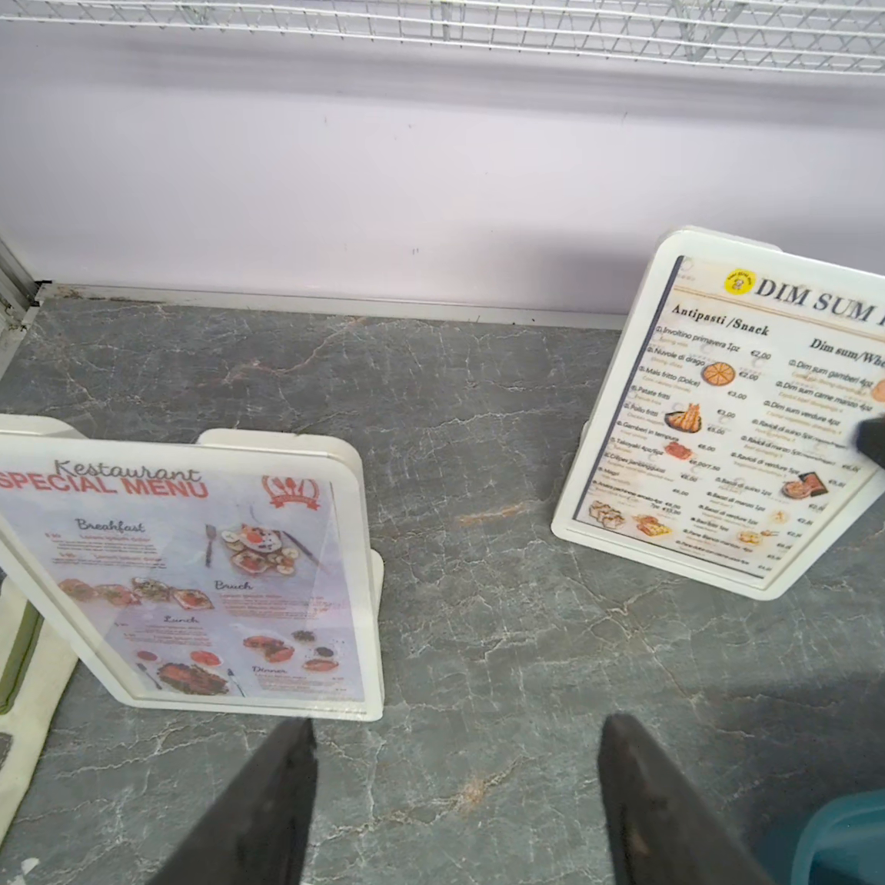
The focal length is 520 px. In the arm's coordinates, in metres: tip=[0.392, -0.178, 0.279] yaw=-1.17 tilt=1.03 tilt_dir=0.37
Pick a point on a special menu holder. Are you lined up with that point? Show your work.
Special menu holder: at (719, 482)
Where the gripper would land if it went straight down: (421, 786)
Error right in the image ≈ 0.174 m
Error up in the image ≈ 0.144 m
Image right, in the arm's axes = (cos(yaw), sin(yaw)) = (cos(-1.17), sin(-1.17)) = (0.390, -0.921)
Image up, in the arm's axes = (-sin(yaw), cos(yaw)) = (0.921, 0.390)
Move = error right × image right + error up × image up = 0.174 × (0.390, -0.921) + 0.144 × (0.921, 0.390) = (0.200, -0.104) m
New position = tip + move = (0.392, -0.178) + (0.200, -0.104) = (0.592, -0.282) m
Length of the move = √(0.200² + (-0.104)²) = 0.225 m
Lined up (within 0.02 m)? 0.225 ≥ 0.02, so no
